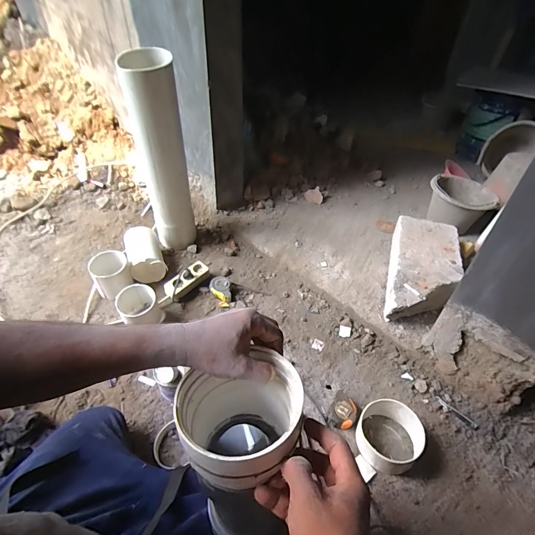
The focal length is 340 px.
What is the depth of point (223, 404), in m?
0.33
